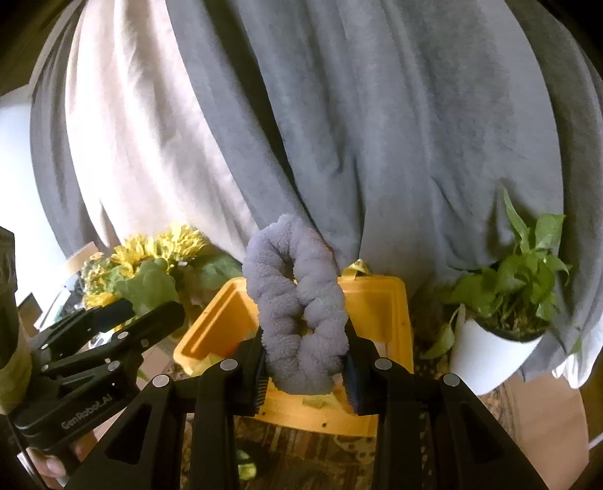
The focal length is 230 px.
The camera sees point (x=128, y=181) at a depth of 378 millimetres.
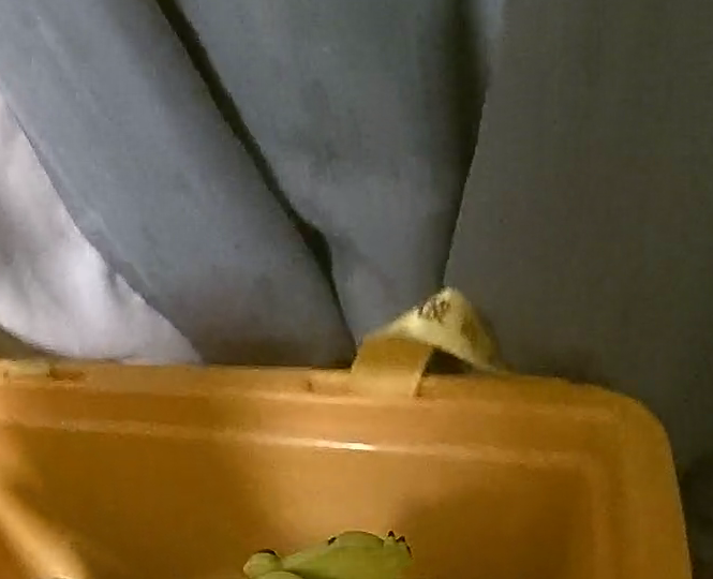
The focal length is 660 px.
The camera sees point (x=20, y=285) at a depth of 297 millimetres.
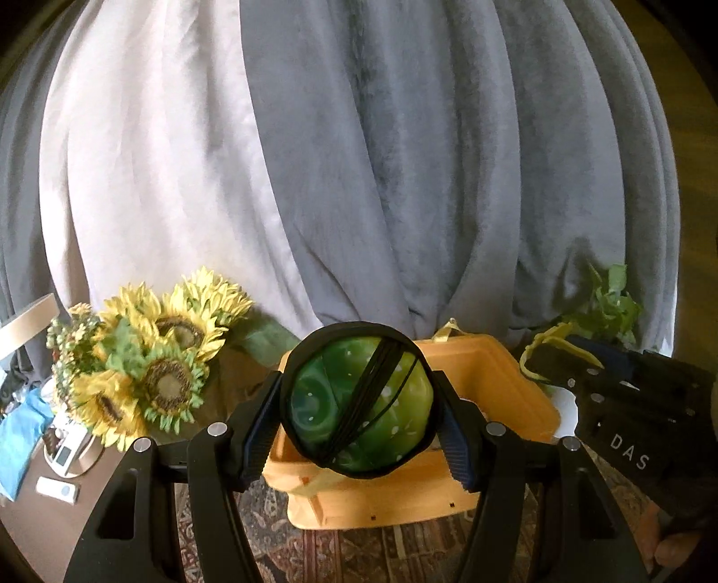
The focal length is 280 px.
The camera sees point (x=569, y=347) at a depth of 125 millimetres.
